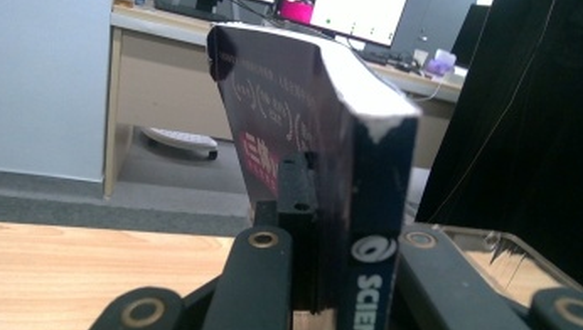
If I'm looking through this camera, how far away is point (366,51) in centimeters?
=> 175 centimetres.
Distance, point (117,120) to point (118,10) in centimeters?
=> 40 centimetres.
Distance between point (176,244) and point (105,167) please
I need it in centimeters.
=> 119 centimetres.
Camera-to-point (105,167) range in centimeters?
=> 143 centimetres.
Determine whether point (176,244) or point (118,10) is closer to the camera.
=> Point (176,244).
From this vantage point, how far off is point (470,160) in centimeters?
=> 152 centimetres.
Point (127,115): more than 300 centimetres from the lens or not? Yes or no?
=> No.
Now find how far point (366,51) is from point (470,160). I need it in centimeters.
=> 69 centimetres.
